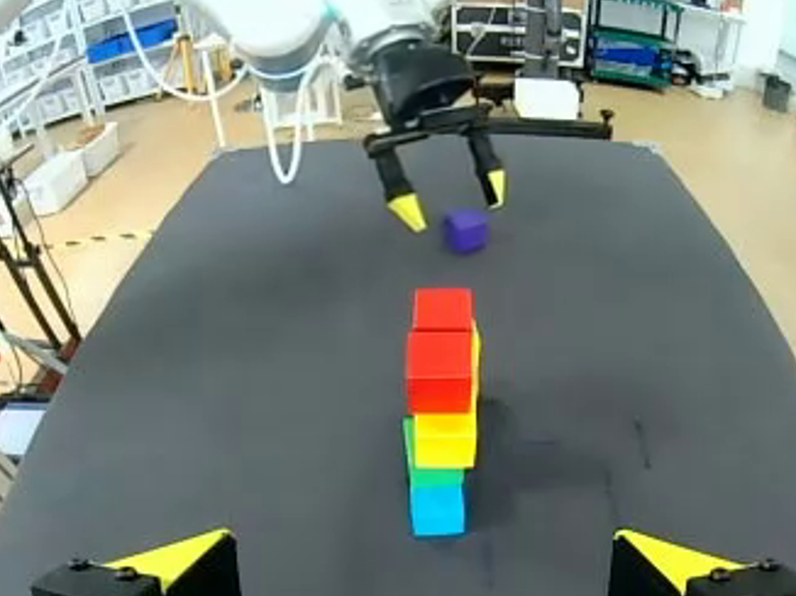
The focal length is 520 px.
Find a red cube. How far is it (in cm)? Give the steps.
Position in the image: (440, 357)
Edge pixels: (438, 329), (442, 412)
Apparent size = √((442 - 438)² + (412 - 329)²) = 83 px
True size ≈ 4.0 cm
Distance from the camera = focal length × true size / apparent size = 520 × 4.0 / 83 = 25.1 cm
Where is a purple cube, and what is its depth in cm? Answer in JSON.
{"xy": [467, 223], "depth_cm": 48.6}
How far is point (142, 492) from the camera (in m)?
0.31
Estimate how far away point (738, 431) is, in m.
0.35
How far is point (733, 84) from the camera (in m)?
3.77
